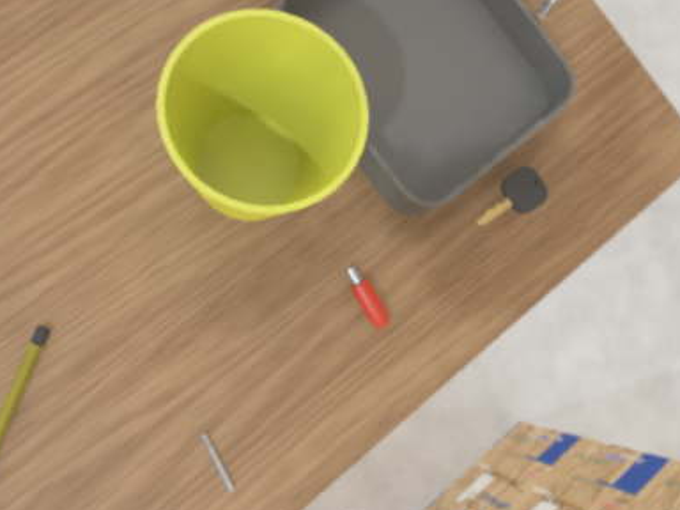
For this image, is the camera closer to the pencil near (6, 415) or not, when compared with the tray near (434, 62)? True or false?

True

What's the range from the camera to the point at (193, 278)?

Roughly 34.5 cm

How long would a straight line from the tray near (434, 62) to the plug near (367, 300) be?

Roughly 15.4 cm

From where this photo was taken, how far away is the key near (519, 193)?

Roughly 39.2 cm

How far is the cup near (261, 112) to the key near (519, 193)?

Roughly 16.4 cm

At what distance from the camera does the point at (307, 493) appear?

Roughly 34.3 cm

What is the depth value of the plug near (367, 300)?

Roughly 35.4 cm

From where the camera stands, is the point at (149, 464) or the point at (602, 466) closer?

The point at (149, 464)

